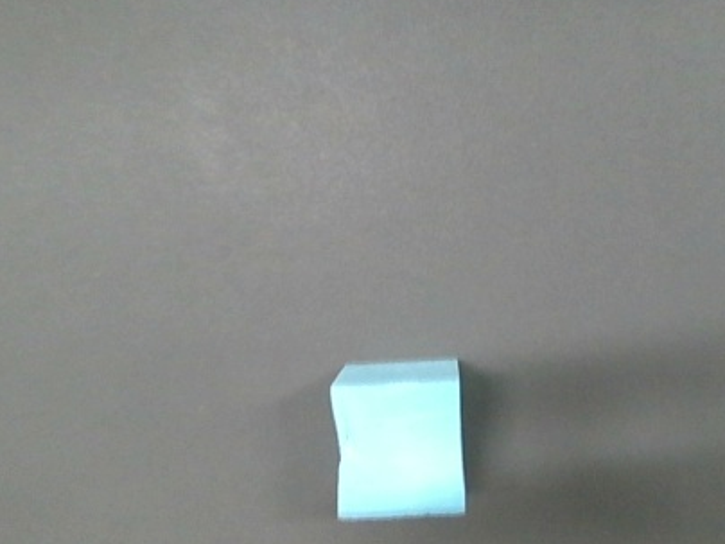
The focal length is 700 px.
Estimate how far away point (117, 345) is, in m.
0.364
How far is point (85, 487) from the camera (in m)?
0.377
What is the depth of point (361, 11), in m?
0.335
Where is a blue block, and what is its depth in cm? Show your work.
Location: (393, 410)
Edge pixels: (340, 442), (460, 436)
Size in the image = √((460 - 340)² + (442 - 436)²) = 120 px
Real size ≈ 5.1 cm
Depth = focal length · real size / size in the image = 700 · 5.1 / 120 = 29.7 cm
